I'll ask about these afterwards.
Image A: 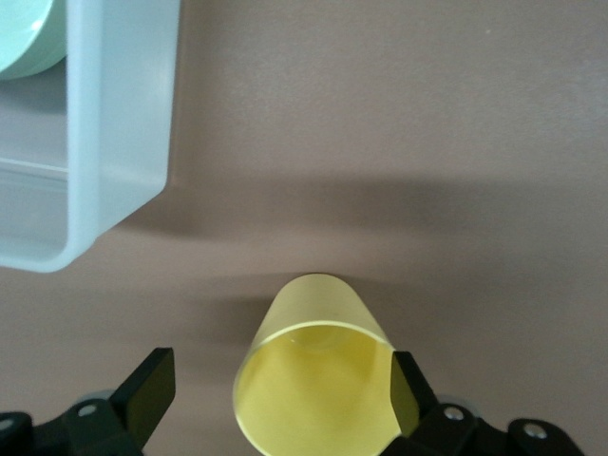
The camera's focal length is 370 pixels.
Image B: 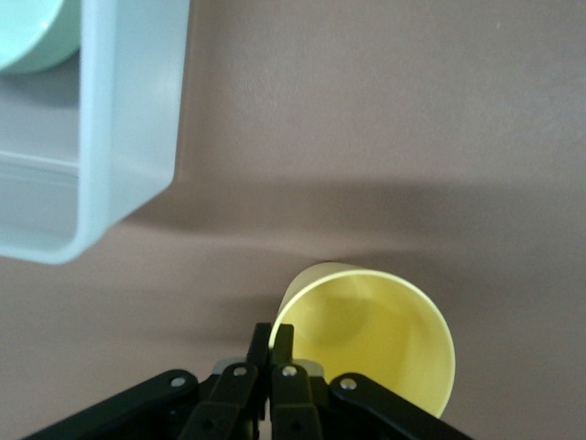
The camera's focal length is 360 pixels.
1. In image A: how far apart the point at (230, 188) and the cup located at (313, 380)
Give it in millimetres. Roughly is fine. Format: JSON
{"value_mm": 121}
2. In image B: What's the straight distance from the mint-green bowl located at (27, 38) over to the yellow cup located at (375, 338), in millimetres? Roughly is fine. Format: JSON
{"value_mm": 220}
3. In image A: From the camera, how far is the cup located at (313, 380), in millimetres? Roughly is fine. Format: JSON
{"value_mm": 211}
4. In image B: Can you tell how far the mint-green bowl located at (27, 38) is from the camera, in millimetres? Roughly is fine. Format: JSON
{"value_mm": 143}
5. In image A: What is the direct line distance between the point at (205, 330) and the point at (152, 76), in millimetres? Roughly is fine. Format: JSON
{"value_mm": 152}
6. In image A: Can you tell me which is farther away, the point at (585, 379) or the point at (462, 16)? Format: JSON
{"value": "point at (585, 379)"}
